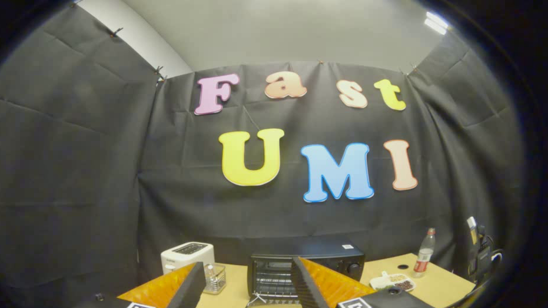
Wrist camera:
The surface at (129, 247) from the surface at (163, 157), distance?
62.6 cm
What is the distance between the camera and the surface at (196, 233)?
82.5 cm
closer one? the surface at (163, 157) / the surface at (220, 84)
The surface at (163, 157)
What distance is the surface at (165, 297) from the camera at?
6.0 cm
